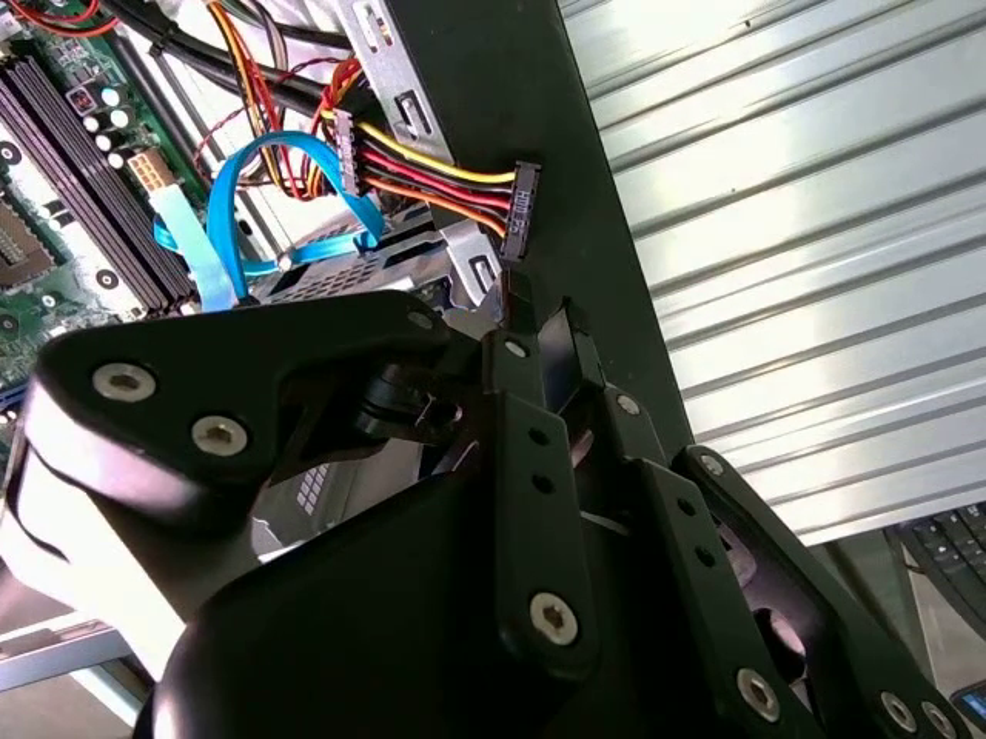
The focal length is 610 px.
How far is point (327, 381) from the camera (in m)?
0.10
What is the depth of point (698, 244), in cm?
34.8
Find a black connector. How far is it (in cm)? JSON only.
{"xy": [519, 208], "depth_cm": 14.6}
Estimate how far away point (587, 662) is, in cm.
6.1
